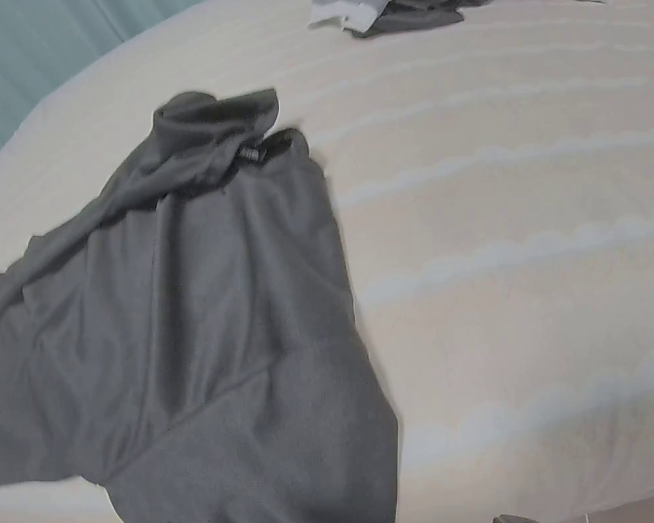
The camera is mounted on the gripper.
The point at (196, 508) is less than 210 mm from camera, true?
yes
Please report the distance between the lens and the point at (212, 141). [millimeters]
256 mm
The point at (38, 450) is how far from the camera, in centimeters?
17.2 cm
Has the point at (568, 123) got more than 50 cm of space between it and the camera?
no
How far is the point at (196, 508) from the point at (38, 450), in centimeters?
15.2 cm
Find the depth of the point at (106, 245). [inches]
10.5 in
